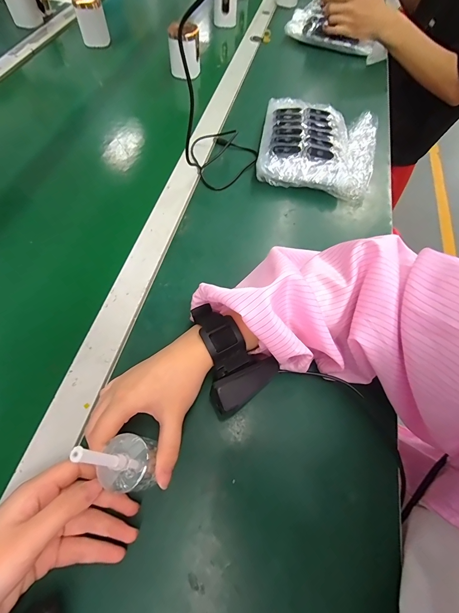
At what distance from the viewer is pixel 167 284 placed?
1.211 feet

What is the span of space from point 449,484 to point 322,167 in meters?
0.405

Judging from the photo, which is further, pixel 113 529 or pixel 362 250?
pixel 362 250

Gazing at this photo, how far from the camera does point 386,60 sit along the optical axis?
0.671m

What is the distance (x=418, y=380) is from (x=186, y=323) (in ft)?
0.750

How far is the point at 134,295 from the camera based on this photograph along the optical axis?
356 millimetres

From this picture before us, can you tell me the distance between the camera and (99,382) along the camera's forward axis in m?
0.306

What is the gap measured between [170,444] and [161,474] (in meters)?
0.022

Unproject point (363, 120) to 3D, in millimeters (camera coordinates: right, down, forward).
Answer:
(238, -330, 530)

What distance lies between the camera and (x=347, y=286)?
0.289m

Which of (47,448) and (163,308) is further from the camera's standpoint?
(163,308)

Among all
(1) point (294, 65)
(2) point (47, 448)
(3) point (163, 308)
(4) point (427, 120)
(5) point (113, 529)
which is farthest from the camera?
(4) point (427, 120)

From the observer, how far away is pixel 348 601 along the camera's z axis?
241 millimetres

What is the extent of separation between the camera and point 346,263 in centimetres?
29.5

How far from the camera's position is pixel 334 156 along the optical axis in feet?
1.464

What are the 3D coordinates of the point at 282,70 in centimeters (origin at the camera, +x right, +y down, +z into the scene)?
(12.0, -53.3, 67.7)

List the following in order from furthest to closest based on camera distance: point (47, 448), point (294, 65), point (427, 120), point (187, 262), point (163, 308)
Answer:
point (427, 120) → point (294, 65) → point (187, 262) → point (163, 308) → point (47, 448)

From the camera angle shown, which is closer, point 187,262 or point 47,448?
point 47,448

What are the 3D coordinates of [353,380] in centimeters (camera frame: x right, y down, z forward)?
(13.1, 7.8, 31.5)

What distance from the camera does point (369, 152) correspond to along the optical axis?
0.497 metres

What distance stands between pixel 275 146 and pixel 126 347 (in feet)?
1.190

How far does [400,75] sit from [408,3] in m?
0.284

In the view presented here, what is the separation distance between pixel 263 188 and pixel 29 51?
2.083 feet
